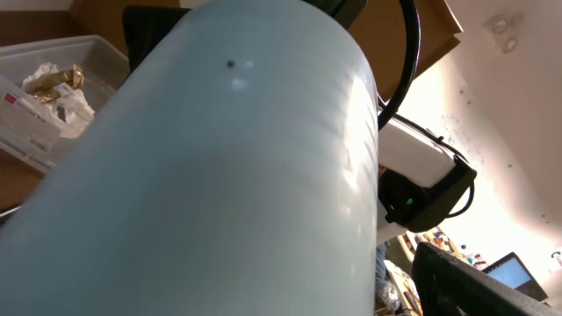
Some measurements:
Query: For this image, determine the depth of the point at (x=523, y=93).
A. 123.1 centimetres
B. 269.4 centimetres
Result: B
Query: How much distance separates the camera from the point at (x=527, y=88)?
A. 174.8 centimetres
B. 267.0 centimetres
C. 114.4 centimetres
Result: B
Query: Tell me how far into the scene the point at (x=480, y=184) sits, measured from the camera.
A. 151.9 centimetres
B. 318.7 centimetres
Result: B
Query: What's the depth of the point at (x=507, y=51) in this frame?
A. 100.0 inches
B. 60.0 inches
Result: A
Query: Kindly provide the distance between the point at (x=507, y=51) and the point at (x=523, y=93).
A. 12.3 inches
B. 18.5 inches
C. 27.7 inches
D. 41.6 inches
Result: B
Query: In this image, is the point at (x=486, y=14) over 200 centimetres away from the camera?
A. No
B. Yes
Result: B
